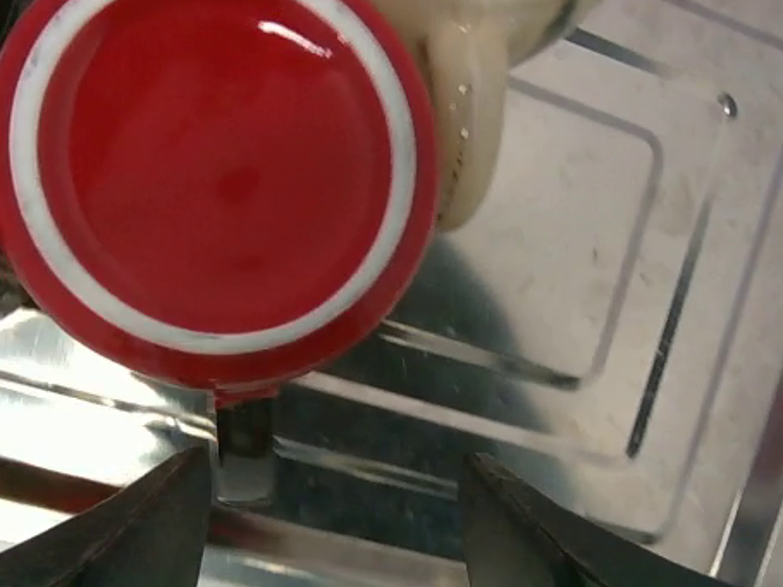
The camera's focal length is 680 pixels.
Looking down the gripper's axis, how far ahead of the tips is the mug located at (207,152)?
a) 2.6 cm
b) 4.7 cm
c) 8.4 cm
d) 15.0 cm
a) 2.6 cm

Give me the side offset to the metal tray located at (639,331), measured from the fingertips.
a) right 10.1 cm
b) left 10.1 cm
a) right 10.1 cm

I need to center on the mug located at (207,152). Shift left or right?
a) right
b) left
b) left

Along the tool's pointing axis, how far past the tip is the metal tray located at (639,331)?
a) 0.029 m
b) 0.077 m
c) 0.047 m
b) 0.077 m

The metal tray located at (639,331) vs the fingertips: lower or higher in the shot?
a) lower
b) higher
b) higher

